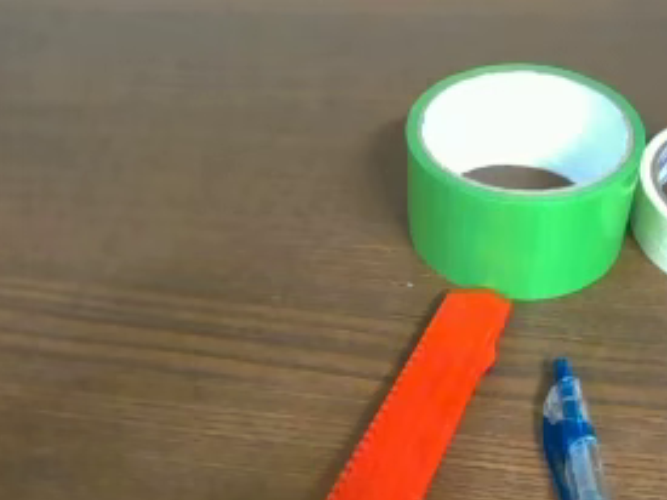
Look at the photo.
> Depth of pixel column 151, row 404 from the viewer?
Approximately 28.3 centimeters
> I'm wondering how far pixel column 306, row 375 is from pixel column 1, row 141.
Approximately 22.7 centimeters
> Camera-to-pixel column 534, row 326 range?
Approximately 29.4 centimeters
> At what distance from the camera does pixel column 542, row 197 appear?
Approximately 27.2 centimeters
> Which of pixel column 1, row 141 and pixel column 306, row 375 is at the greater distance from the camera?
Pixel column 1, row 141
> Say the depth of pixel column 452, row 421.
Approximately 25.9 centimeters
